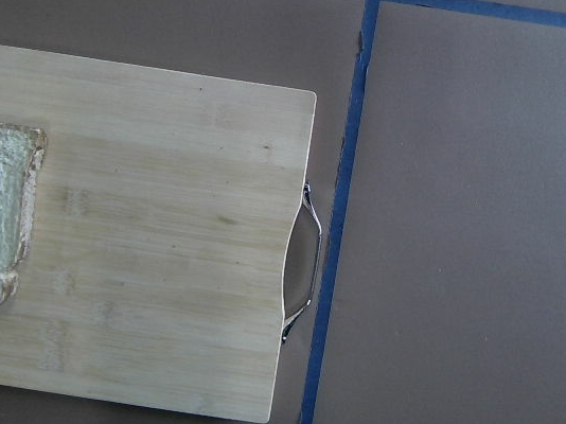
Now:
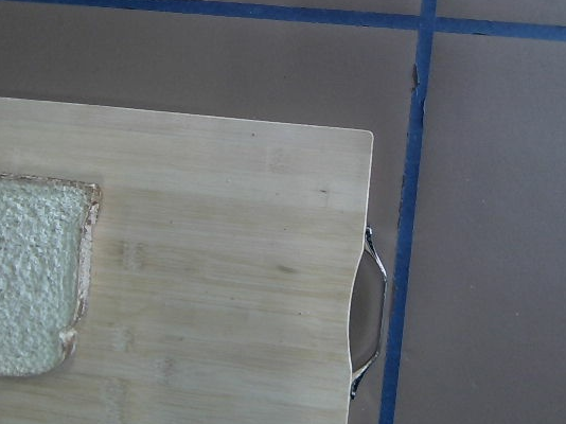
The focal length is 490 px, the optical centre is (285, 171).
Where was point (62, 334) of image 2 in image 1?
[2, 275]
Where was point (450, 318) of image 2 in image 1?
[379, 272]
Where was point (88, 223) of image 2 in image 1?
[32, 167]
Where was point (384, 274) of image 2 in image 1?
[319, 228]
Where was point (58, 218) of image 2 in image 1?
[2, 162]
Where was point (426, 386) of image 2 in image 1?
[353, 334]
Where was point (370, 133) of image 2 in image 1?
[313, 93]
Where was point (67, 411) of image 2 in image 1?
[6, 351]
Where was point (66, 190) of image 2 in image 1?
[10, 133]
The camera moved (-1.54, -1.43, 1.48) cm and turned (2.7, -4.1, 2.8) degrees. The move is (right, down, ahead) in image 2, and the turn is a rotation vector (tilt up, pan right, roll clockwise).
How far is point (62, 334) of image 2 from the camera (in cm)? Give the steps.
Same point in image 1: (2, 275)
Lens distortion: small
Corrected for the turn = (2, 275) rotated by (-2.7, 4.1, -2.8) degrees = (50, 308)
Disparity in y = 308 - 334 = -26 px
Pixels from centre = 308 - 171 = 137 px
Depth = (focal length * move down - pixels from centre * move ahead) / disparity = (490 * (-1.43) - 137 * 1.48) / (-26) = (-700.7 - 202.76) / (-26) = -903.46 / (-26) = 34.7 cm
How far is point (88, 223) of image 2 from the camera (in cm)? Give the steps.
Same point in image 1: (32, 167)
Lens distortion: small
Corrected for the turn = (32, 167) rotated by (-2.7, 4.1, -2.8) degrees = (75, 201)
Disparity in y = 201 - 223 = -22 px
Pixels from centre = 201 - 171 = 30 px
Depth = (focal length * move down - pixels from centre * move ahead) / disparity = (490 * (-1.43) - 30 * 1.48) / (-22) = (-700.7 - 44.4) / (-22) = -745.1 / (-22) = 33.9 cm
